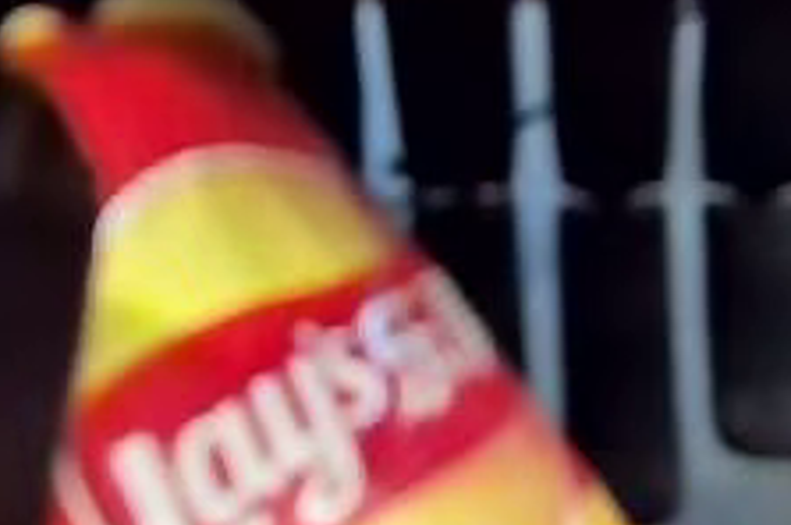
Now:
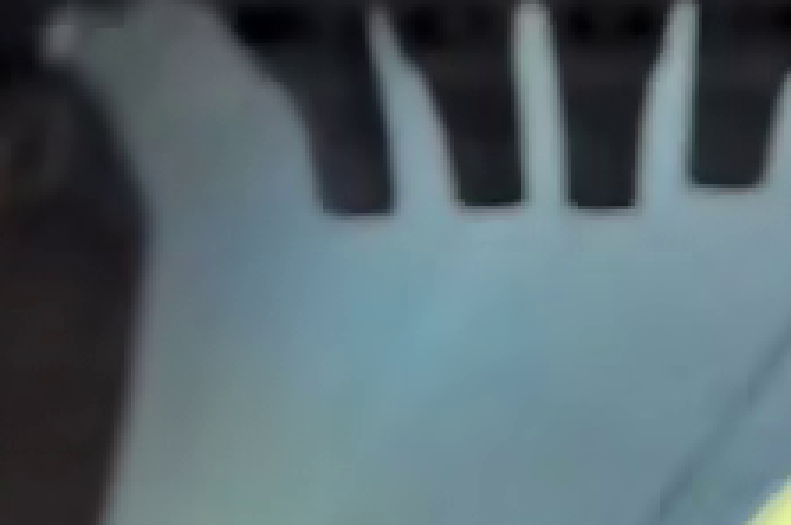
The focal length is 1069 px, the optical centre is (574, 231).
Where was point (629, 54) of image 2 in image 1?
on the gripper
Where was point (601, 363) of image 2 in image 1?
hidden
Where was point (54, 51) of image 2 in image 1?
on the gripper
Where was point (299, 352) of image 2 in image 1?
out of view
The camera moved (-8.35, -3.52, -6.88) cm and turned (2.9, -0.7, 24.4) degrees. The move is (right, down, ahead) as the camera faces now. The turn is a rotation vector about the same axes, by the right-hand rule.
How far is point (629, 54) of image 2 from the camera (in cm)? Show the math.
Match in image 1: it moves with the camera, so can't triangulate
Estimated depth ≈ 10.4 cm
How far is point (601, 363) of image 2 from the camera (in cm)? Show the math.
Match in image 1: hidden, so can't triangulate
Estimated depth ≈ 35.6 cm
